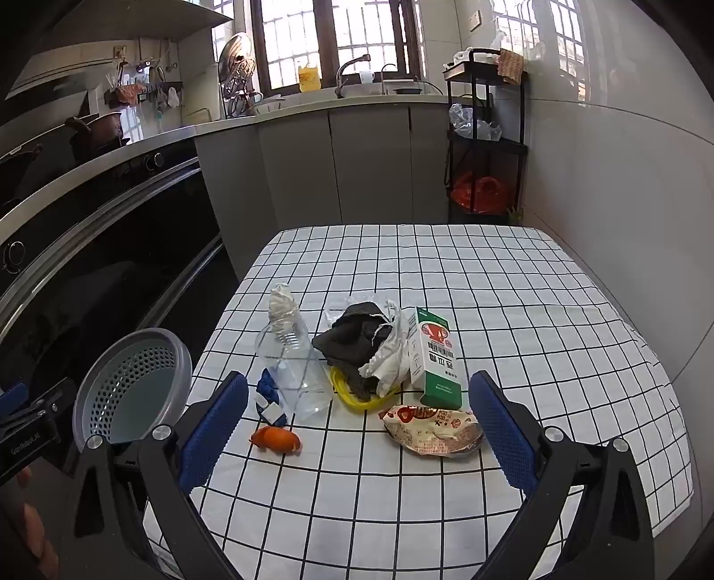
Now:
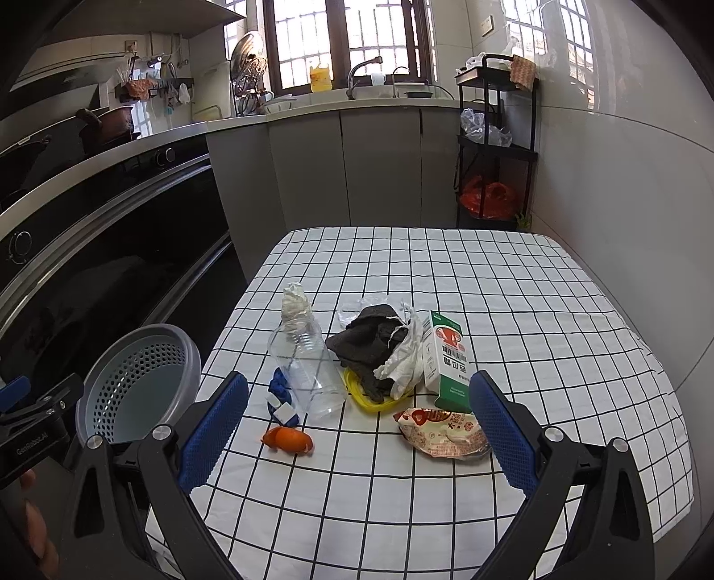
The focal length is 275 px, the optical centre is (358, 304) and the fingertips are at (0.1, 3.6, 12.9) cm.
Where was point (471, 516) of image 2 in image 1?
[460, 514]
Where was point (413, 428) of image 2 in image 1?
[399, 426]
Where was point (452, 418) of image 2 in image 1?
[438, 415]
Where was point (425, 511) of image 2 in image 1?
[414, 509]
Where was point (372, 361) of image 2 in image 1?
[358, 359]
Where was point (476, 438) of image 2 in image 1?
[464, 435]
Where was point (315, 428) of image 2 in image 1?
[303, 427]
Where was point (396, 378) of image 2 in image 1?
[381, 375]
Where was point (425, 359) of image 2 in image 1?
[410, 356]
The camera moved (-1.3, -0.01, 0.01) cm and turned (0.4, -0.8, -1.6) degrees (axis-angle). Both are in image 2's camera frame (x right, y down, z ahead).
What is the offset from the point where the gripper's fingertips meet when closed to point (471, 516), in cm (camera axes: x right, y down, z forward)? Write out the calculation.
Match in image 1: (460, 514)
Lens distortion: too large to triangulate
Depth ≈ 17.2 cm
Right of the camera ≈ 9.9 cm
Down from the camera ≈ 18.6 cm
From the fingertips = (right, down, depth) − fingertips = (9.9, 18.6, 17.2) − (0.1, 3.6, 12.9) = (9.8, 15.0, 4.3) cm
Would closing now pinch that exact spot? no
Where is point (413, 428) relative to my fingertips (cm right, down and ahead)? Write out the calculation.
Match in image 1: (399, 426)
Lens distortion: too large to triangulate
Depth ≈ 23.0 cm
Right of the camera ≈ 5.0 cm
Down from the camera ≈ 11.4 cm
From the fingertips = (right, down, depth) − fingertips = (5.0, 11.4, 23.0) − (0.1, 3.6, 12.9) = (4.9, 7.8, 10.1) cm
Would closing now pinch that exact spot? no
